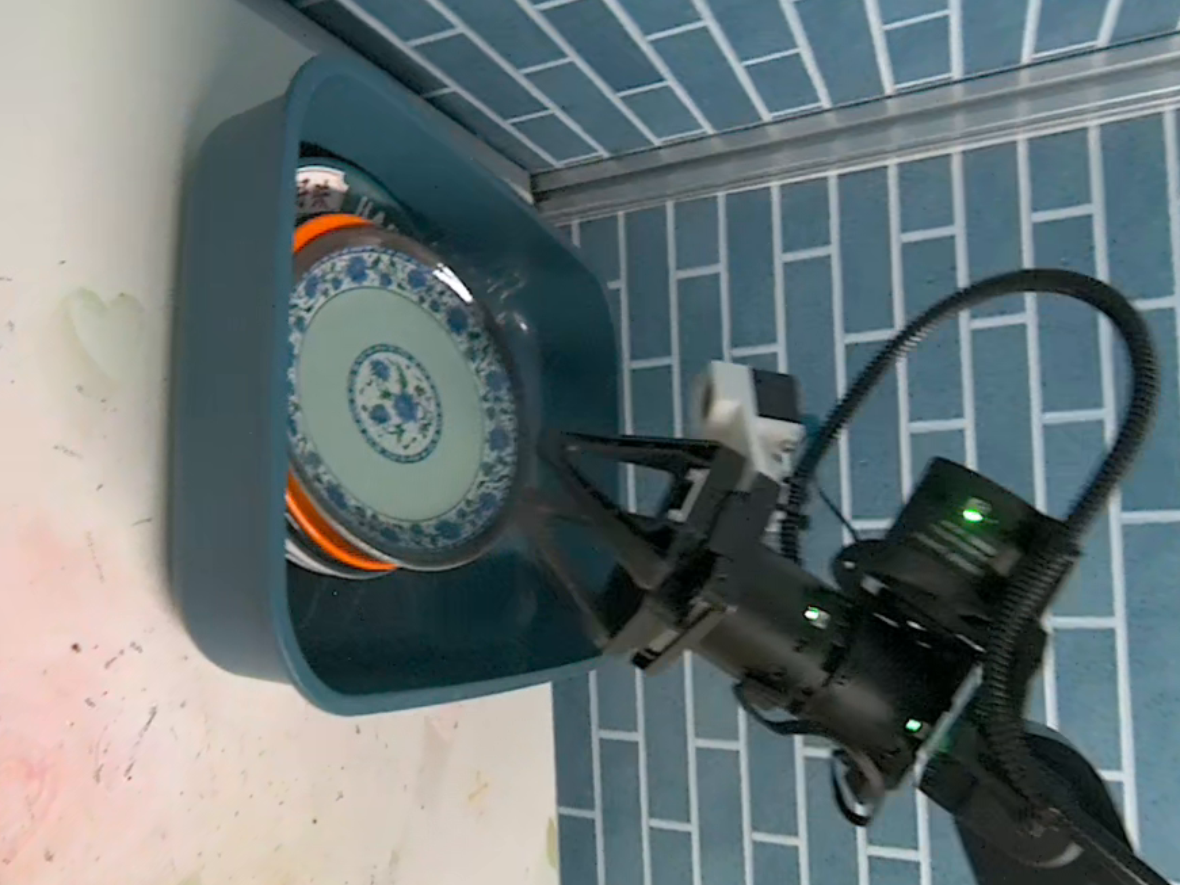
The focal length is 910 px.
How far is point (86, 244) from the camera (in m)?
0.34
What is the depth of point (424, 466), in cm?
47.3
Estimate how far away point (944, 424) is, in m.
0.63
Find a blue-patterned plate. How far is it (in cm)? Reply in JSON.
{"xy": [401, 376], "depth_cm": 46.3}
